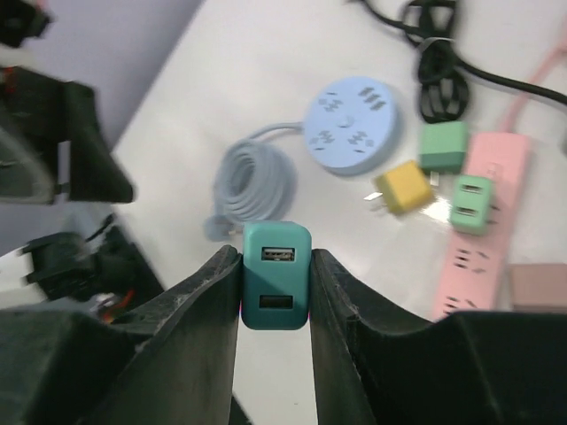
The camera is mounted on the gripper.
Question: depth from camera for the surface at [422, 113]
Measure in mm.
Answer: Around 347 mm

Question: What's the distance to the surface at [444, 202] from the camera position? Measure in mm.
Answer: Around 339 mm

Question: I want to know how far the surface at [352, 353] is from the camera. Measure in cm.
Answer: Around 6 cm

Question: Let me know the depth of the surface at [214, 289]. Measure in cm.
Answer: Around 9 cm

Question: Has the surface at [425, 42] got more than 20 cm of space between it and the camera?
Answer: Yes

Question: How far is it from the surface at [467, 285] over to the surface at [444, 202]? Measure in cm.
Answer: Around 9 cm

